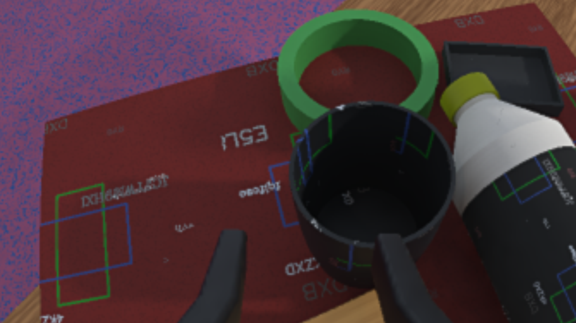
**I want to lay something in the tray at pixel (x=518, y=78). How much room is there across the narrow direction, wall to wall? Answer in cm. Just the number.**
5

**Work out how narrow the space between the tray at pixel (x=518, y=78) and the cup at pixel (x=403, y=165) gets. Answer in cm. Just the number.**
7

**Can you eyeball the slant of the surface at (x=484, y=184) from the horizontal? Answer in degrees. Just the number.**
55

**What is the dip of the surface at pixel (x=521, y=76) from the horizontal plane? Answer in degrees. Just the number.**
0

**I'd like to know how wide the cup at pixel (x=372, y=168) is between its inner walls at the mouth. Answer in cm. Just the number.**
6

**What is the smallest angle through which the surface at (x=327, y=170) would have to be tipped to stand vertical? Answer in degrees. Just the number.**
4

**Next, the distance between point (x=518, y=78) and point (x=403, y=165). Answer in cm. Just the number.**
12

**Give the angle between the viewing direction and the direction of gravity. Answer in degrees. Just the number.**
31

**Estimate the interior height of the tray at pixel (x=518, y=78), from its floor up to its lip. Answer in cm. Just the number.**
1

